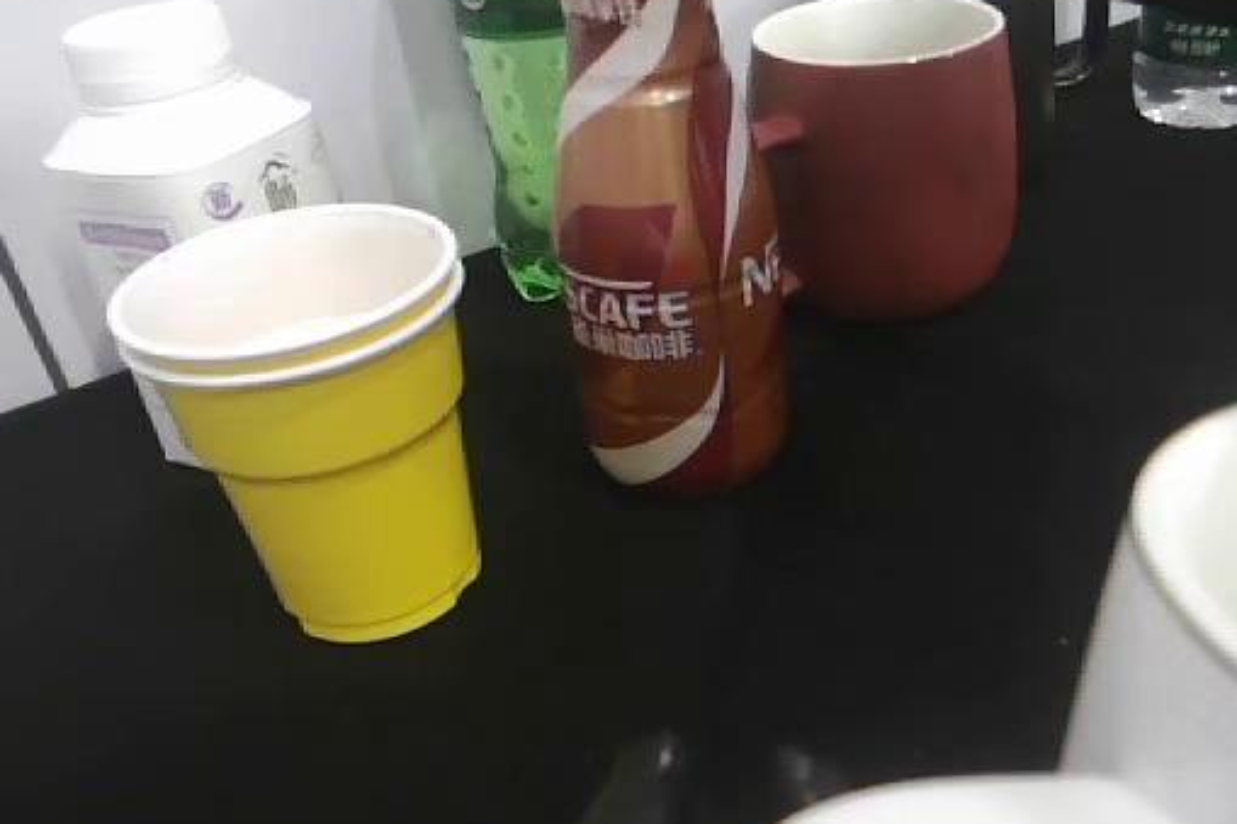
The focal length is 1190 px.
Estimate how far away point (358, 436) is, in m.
0.241
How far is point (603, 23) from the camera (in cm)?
25.5
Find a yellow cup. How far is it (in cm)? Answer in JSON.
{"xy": [324, 419], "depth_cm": 23.6}
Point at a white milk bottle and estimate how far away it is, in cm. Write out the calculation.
Pixel: (166, 113)
Edge pixels: (59, 177), (265, 85)
Size in the image = sqrt((265 - 59)^2 + (177 - 85)^2) = 226 px
Actual size: about 5.5 cm
Depth = focal length * actual size / size in the image = 1190 * 5.5 / 226 = 29.0 cm
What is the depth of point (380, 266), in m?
0.276
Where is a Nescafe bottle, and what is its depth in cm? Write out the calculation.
Pixel: (664, 261)
Edge pixels: (552, 229), (778, 229)
Size in the image = 778 - 552 = 226 px
Actual size: about 5.4 cm
Depth = focal length * actual size / size in the image = 1190 * 5.4 / 226 = 28.4 cm
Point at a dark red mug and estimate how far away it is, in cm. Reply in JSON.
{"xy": [897, 137], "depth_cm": 34.2}
